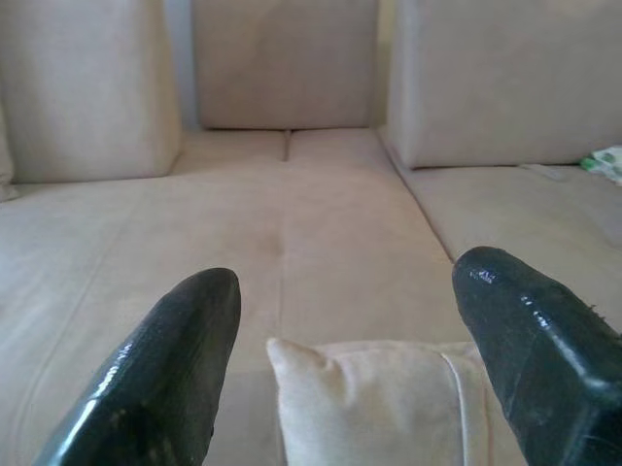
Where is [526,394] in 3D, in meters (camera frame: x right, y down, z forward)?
(0.039, 0.029, 0.071)

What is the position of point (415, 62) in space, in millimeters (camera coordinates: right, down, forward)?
(237, -397, 879)

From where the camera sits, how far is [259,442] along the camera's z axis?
0.40 metres

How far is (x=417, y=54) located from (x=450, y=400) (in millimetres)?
811

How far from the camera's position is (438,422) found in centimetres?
27.4

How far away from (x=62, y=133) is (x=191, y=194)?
13.03 inches

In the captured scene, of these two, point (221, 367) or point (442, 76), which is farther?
point (442, 76)

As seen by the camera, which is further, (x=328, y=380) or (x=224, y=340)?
(x=328, y=380)

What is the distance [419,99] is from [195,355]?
3.064 feet

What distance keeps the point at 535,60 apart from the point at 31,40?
43.76 inches

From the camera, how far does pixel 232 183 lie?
86.4cm

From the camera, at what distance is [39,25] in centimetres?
81.5

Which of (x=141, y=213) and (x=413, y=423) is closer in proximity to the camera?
(x=413, y=423)

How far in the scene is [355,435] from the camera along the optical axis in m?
0.28

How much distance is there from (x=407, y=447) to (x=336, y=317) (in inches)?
10.46

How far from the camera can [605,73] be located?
35.31 inches

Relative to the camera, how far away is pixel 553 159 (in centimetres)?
94.4

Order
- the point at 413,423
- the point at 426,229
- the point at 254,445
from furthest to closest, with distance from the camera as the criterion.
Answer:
the point at 426,229 → the point at 254,445 → the point at 413,423

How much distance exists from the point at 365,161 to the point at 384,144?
152mm

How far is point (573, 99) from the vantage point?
905mm

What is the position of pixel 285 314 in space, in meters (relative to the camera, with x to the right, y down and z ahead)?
(-0.036, 0.107, 0.542)

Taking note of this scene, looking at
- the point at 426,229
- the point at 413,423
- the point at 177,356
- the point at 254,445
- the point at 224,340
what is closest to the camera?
the point at 177,356

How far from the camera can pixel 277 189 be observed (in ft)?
2.75
